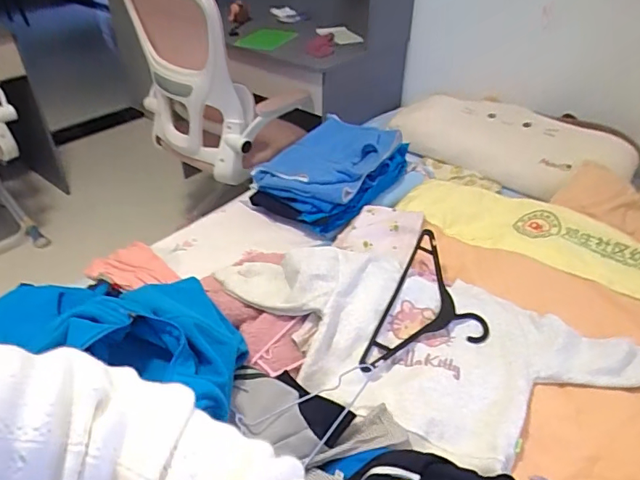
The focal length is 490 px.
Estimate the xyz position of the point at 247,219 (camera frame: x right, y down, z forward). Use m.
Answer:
(-0.208, -0.059, 1.389)

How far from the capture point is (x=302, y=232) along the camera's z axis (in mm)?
1336

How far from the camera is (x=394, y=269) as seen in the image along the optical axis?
1.042 m

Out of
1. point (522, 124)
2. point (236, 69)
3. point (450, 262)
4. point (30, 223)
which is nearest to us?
point (450, 262)

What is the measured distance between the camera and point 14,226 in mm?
2065

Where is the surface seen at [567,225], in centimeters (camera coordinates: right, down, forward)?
(61.7, -3.5, 121.6)

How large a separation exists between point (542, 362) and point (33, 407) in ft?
2.898

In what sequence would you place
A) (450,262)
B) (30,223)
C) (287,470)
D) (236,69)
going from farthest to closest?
(30,223) → (236,69) → (450,262) → (287,470)

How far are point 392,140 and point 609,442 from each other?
0.977 metres

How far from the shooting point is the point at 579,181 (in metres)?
1.350

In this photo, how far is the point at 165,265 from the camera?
120.0 centimetres

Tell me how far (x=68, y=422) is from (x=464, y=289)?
93.7 cm

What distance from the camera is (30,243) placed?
2.076 metres

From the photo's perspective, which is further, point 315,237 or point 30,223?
point 30,223

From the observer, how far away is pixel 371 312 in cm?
96.3

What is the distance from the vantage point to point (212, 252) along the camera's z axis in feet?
4.231

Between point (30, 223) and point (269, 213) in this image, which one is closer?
point (269, 213)

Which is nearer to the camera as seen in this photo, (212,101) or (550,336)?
(550,336)

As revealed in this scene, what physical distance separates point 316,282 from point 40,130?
1472 mm

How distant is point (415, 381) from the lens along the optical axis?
2.855ft

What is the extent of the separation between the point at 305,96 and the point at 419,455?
47.53 inches

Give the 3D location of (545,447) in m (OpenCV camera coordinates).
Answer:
(0.364, 0.336, 0.787)

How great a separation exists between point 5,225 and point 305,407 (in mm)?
1866
